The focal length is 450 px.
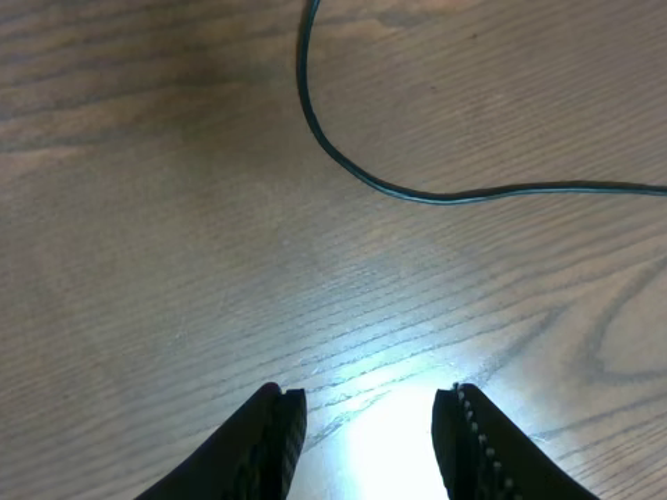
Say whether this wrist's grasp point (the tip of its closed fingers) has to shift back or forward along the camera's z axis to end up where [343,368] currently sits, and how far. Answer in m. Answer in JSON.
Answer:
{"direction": "forward", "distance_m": 0.155}

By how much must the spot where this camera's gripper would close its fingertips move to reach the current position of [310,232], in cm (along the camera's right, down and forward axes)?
(-1.9, -4.3, 15.0)

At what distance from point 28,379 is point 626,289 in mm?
334

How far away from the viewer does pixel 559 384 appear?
0.26 metres

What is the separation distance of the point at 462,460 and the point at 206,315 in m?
0.18

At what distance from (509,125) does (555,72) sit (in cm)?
4.2

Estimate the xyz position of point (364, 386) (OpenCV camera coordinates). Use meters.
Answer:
(0.018, 0.076, 0.251)

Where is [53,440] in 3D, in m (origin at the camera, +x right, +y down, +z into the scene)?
(-0.142, 0.098, 0.240)

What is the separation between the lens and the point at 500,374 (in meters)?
0.26

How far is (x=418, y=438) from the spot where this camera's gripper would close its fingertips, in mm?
181

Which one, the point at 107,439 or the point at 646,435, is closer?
the point at 107,439

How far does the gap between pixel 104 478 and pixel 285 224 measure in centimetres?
16.2

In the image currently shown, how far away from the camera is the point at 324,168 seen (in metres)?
0.24

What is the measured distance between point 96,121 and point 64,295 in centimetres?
8.9

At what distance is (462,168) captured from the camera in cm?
24.9

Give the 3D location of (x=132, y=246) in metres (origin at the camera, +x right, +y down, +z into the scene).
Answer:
(-0.102, -0.002, 0.239)

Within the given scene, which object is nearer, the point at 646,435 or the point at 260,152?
the point at 260,152

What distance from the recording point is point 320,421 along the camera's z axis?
0.25 metres

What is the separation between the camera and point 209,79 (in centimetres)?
23.8

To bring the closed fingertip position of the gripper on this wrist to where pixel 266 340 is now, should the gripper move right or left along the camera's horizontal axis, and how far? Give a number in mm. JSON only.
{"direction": "left", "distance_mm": 43}

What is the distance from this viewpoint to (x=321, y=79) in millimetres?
242

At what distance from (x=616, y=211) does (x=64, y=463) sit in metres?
0.34

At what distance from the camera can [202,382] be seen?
24.5cm

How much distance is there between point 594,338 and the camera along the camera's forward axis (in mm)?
259
